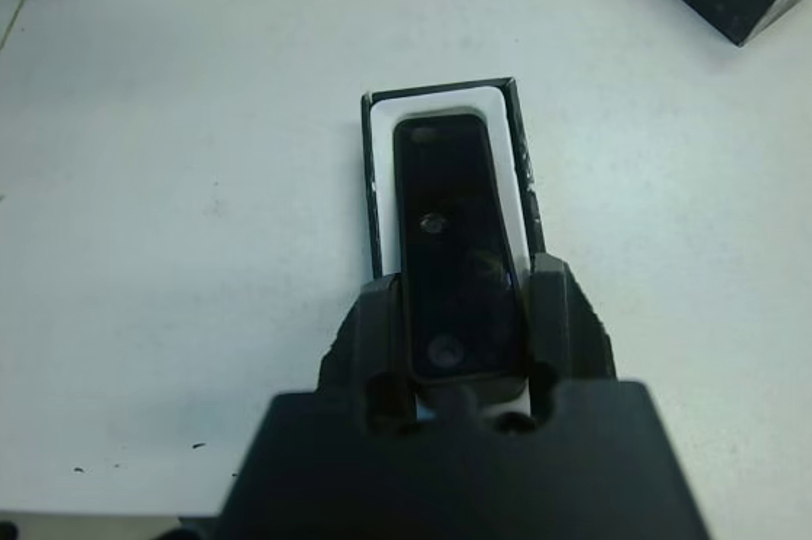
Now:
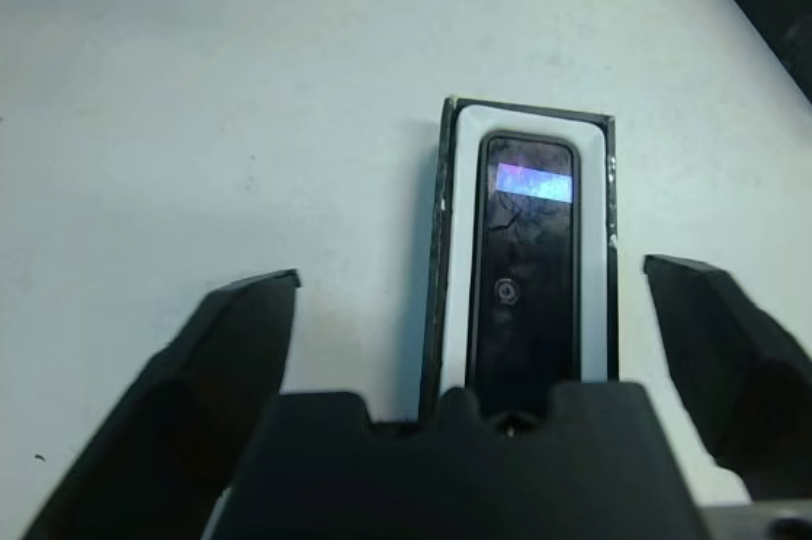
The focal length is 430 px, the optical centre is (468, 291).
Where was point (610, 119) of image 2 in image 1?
[511, 80]
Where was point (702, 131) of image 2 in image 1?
[613, 77]
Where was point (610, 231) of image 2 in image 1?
[527, 178]
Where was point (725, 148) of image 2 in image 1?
[638, 88]
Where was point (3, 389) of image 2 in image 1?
[39, 417]
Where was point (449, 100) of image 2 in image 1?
[365, 97]
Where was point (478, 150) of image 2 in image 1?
[392, 139]
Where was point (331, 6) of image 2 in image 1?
[261, 42]
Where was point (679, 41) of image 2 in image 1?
[578, 2]
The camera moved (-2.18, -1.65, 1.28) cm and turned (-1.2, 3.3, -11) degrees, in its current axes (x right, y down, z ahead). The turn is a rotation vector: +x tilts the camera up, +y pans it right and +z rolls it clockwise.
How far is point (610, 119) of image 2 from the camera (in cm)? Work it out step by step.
Match in image 1: (511, 80)
Lens distortion: small
Without the rotation = (511, 80) rotated by (1.2, -3.3, 11) degrees = (527, 80)
Shift in x = 527 − 610 = -83 px
Pixels from centre = 527 − 468 = 59 px
Depth = (focal length × move right − pixels from centre × move ahead) / shift = (430 × (-2.18) − 59 × 1.28) / (-83) = (-937.4 − 75.52) / (-83) = -1012.92 / (-83) = 12.2 cm
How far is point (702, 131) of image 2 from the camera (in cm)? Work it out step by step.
Match in image 1: (613, 77)
Lens distortion: small
Without the rotation = (613, 77) rotated by (1.2, -3.3, 11) degrees = (626, 99)
Shift in x = 626 − 702 = -76 px
Pixels from centre = 626 − 468 = 158 px
Depth = (focal length × move right − pixels from centre × move ahead) / shift = (430 × (-2.18) − 158 × 1.28) / (-76) = (-937.4 − 202.24) / (-76) = -1139.64 / (-76) = 15.0 cm
